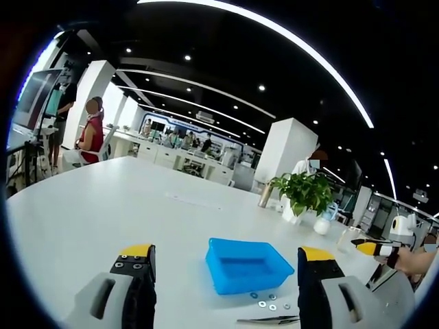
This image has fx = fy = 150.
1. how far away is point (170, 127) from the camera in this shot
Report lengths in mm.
5251mm
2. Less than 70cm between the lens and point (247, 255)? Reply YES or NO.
YES
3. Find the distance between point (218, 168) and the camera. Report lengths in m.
2.967m
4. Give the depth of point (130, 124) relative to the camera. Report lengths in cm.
497.5cm
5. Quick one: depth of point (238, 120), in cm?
501.2cm
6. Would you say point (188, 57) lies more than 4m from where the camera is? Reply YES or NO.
NO
